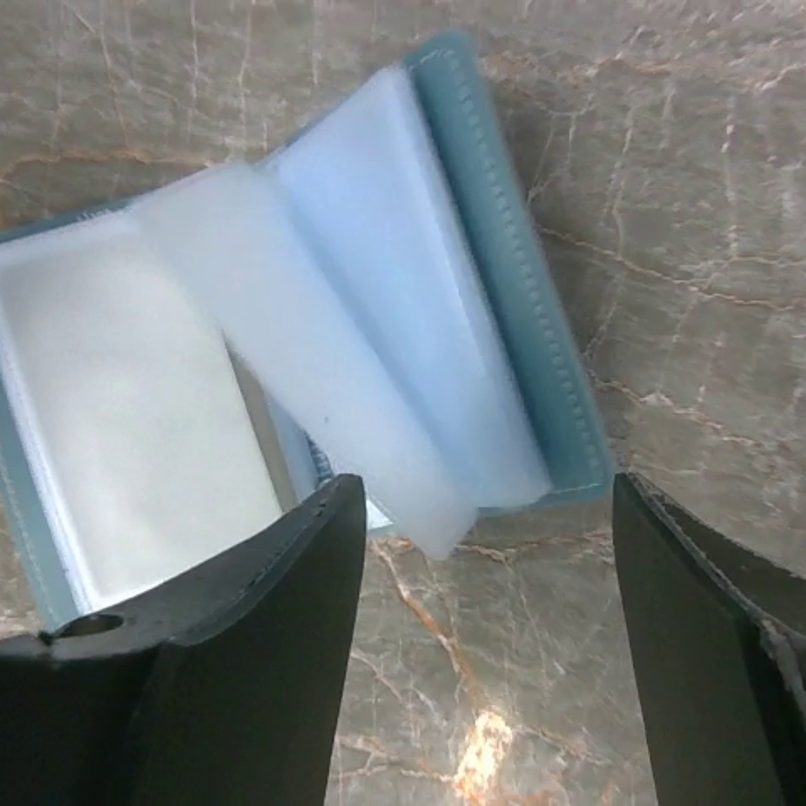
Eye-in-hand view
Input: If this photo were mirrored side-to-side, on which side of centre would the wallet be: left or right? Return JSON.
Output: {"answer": "right"}
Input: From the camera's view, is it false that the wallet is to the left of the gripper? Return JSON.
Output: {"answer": "no"}
